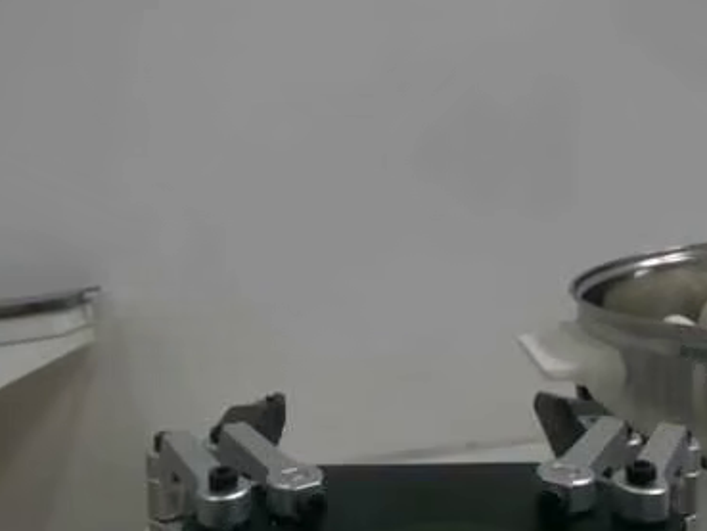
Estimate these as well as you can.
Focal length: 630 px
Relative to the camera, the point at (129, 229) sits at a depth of 26.3 inches.
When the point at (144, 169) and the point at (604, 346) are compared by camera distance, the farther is the point at (144, 169).
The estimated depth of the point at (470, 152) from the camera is 25.2 inches.
